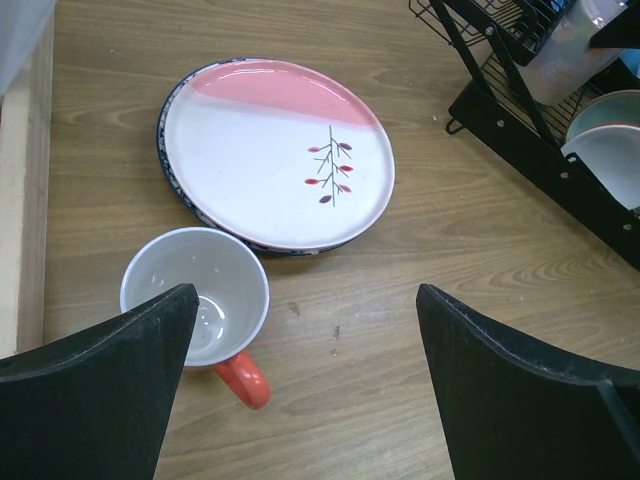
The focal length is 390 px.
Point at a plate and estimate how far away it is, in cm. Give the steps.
Location: (274, 154)
Edge pixels: (166, 101), (384, 208)
Size in the image = √((384 − 166)² + (208 − 101)²) = 243 px
Physical size ≈ 21.1 cm
Distance = focal length × physical size / size in the image = 390 × 21.1 / 243 = 33.9 cm
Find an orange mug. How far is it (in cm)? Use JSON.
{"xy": [210, 259], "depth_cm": 25.9}
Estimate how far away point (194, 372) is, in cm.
30.0
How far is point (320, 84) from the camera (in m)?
0.405
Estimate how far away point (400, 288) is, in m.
0.388
